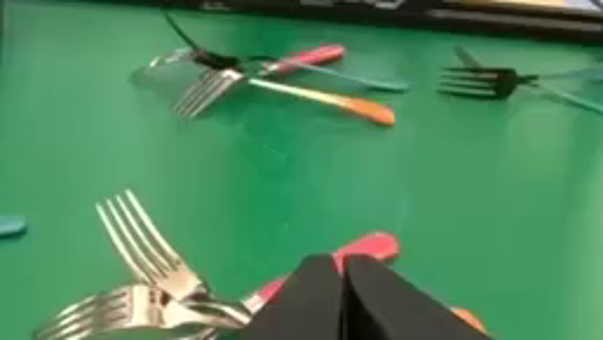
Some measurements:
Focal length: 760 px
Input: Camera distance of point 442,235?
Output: 42.6 centimetres, roughly.
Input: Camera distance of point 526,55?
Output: 71.4 centimetres, roughly.
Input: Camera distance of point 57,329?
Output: 32.0 centimetres, roughly.
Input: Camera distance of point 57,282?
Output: 35.2 centimetres, roughly.
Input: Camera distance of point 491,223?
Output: 44.2 centimetres, roughly.
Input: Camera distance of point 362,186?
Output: 46.4 centimetres, roughly.
